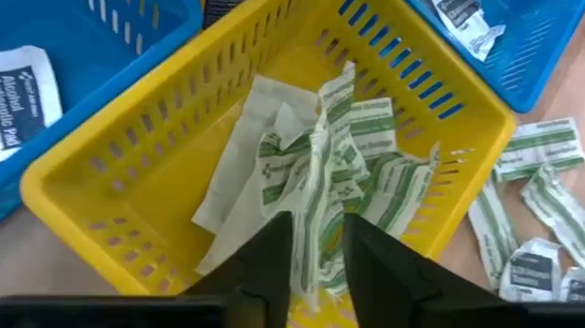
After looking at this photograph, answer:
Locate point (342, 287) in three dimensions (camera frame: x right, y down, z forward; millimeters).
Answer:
(20, 49, 136)

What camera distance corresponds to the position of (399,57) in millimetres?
166

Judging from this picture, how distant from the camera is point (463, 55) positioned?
149mm

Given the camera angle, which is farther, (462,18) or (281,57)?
(462,18)

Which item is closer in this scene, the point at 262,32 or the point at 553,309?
the point at 553,309

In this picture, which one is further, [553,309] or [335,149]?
[335,149]

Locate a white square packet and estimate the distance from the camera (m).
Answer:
(0, 104), 0.138 m

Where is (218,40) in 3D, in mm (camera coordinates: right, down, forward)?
(-25, -42, 118)

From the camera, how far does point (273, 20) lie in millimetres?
145

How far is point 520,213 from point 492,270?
45 mm

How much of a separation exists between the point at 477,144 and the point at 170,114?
0.426 feet

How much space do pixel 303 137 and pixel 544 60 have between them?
127mm

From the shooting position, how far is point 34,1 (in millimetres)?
153

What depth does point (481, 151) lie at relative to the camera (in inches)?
5.83

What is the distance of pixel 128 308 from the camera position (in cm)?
3.3

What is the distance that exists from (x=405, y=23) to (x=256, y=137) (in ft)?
0.271

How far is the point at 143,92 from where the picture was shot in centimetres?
10.5

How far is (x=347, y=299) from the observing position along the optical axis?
0.432 ft

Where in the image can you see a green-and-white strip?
(322, 209)
